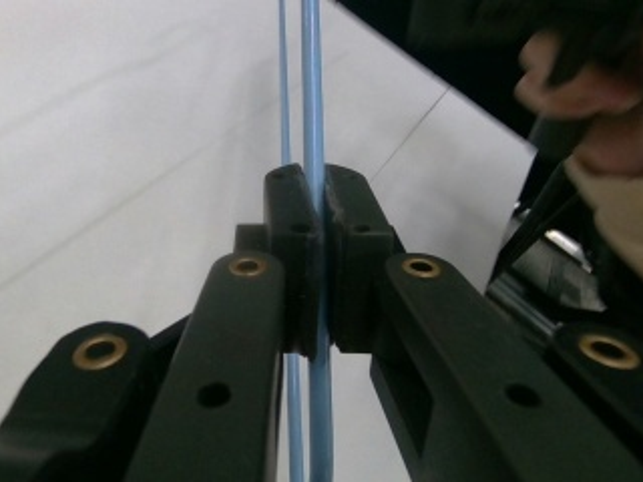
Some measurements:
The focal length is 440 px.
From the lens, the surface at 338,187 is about 106 millimeters away.
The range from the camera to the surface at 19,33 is 248 millimeters.
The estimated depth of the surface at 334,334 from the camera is 94 millimeters.
